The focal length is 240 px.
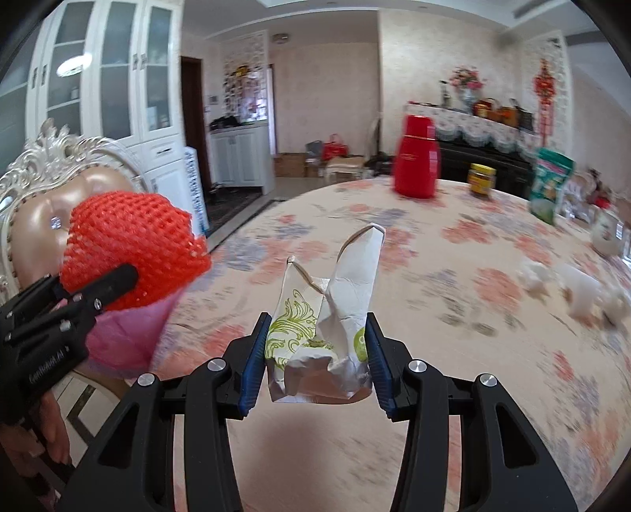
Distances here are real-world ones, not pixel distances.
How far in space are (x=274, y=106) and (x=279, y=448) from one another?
182.76 inches

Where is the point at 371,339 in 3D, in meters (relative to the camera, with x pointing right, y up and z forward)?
(0.021, -0.031, 0.092)

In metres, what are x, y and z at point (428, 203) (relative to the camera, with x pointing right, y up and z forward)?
(0.305, 0.157, 0.605)

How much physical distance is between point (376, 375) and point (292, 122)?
176.06 inches

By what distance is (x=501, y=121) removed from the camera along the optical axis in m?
1.695

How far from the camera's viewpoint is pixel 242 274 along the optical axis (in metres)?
0.339

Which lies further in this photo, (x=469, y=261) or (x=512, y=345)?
(x=469, y=261)

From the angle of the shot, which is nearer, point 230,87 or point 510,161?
point 510,161

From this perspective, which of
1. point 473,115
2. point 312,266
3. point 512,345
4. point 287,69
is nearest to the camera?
point 512,345

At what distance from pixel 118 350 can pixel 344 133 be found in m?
4.186

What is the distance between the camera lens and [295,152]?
4.019 meters

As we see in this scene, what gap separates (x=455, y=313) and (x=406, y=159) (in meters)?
0.495

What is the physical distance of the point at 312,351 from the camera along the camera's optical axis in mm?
89

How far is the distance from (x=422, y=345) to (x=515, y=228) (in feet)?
1.701

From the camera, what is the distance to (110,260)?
112 millimetres

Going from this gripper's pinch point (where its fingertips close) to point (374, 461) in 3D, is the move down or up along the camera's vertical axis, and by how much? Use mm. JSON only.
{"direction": "down", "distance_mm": 113}

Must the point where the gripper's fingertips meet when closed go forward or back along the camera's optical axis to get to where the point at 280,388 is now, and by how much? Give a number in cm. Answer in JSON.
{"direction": "back", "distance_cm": 3.8}

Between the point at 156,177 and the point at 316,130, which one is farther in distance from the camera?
the point at 316,130

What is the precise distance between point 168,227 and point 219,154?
348.1 cm

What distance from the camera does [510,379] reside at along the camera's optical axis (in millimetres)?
169

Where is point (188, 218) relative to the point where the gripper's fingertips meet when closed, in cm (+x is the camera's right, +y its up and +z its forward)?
(-9.4, 6.7, 2.6)

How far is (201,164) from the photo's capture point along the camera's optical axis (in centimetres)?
290.8

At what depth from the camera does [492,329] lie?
231 mm

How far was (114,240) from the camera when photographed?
11.4cm

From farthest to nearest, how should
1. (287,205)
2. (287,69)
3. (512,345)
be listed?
(287,69)
(287,205)
(512,345)

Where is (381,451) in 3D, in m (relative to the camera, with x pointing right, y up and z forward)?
(0.049, -0.145, 0.137)

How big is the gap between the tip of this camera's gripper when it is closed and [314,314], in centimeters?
1.9
